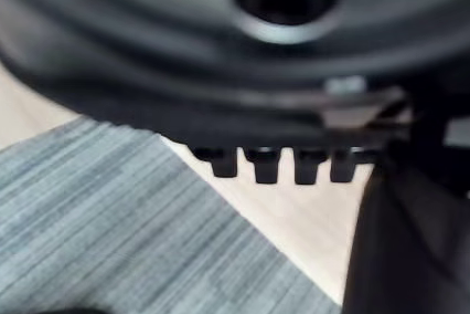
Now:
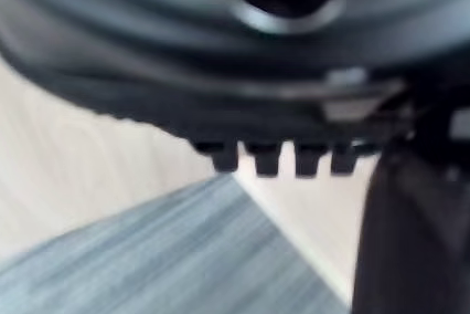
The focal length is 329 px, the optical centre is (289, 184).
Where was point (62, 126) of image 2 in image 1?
out of view
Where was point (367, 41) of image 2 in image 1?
moved
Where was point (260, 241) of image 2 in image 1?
[164, 176]
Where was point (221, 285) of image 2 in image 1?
[122, 226]
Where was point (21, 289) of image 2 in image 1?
out of view
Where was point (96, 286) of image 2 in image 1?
out of view
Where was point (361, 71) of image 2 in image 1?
moved
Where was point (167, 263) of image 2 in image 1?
[58, 207]
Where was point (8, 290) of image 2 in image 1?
out of view
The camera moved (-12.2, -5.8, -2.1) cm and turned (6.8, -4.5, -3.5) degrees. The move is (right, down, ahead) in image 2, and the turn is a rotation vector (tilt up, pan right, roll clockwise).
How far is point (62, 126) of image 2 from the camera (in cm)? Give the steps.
Same point in image 1: out of view, so can't triangulate
Depth ≈ 35.7 cm
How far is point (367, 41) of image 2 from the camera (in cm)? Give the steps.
Same point in image 1: it moved, so can't triangulate
Depth ≈ 4.8 cm
